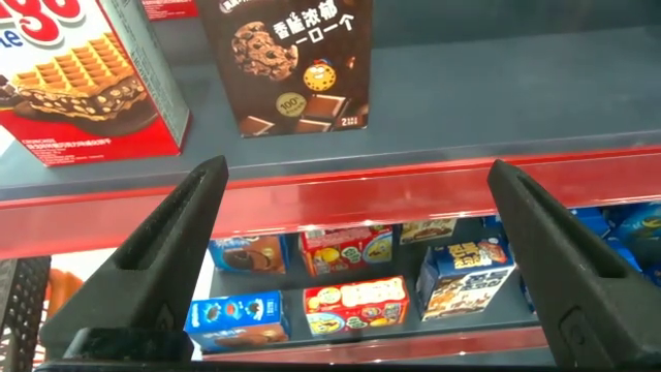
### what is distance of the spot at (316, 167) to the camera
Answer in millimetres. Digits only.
191

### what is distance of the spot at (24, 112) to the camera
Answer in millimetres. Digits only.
171

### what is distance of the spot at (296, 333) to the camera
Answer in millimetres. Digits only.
449

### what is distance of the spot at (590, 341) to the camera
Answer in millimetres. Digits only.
76

